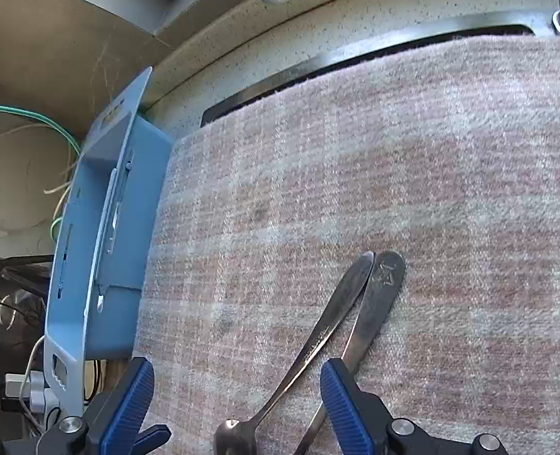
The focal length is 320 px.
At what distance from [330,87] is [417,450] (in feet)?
0.670

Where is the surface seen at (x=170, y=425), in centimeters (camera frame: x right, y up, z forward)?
(-8.1, -15.0, 19.7)

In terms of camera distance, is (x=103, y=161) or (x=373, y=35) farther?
(x=103, y=161)

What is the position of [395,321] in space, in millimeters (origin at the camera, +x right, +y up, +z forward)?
(54, -41, 134)

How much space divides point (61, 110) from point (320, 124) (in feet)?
1.770

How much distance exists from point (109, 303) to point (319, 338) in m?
0.198

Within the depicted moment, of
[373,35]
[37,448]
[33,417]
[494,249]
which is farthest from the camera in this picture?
[33,417]

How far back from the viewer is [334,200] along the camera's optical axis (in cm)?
17.5

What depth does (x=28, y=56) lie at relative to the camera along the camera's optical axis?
12.75 inches

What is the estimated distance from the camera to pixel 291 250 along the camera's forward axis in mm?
182

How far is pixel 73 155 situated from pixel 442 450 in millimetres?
725

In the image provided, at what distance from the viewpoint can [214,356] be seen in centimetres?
19.2

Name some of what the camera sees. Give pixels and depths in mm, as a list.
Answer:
- spoon (235, 447): 155 mm

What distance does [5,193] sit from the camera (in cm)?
43.5

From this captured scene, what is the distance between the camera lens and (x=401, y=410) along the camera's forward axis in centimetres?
11.6

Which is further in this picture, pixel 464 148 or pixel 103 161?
pixel 103 161

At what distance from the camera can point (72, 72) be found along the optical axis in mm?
386

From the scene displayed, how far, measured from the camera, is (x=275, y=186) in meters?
0.205
